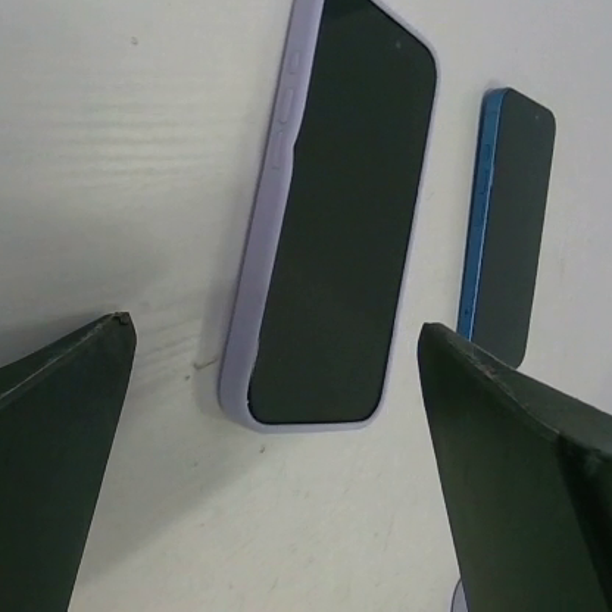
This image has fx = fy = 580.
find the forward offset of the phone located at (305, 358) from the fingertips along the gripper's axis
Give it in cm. About 1.6cm
